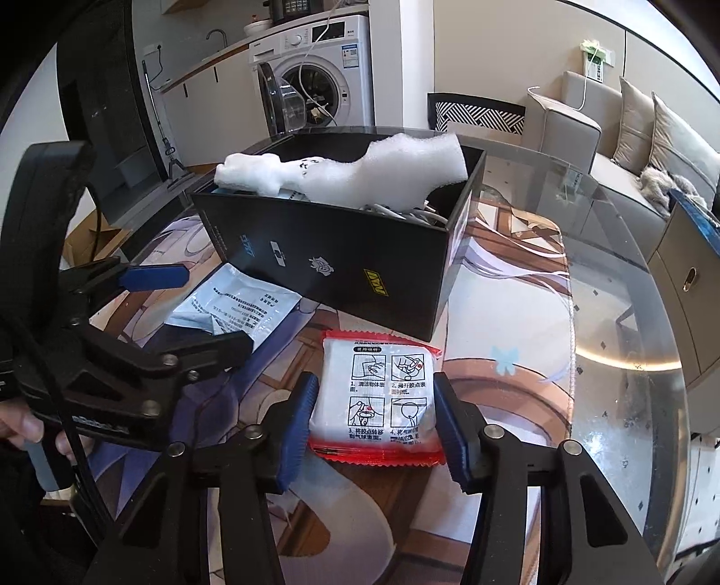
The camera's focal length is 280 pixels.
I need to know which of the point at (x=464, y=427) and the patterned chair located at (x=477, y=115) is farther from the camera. The farther one is the patterned chair located at (x=477, y=115).
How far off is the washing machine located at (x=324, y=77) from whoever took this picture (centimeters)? Its depth is about 83.8cm.
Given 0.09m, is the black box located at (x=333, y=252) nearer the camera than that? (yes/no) no
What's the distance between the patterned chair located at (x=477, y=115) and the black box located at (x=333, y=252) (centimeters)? roughly 157.6cm
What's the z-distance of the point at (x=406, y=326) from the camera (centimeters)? Its depth is about 15.0cm.
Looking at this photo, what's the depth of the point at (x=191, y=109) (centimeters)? 122.3cm, roughly.
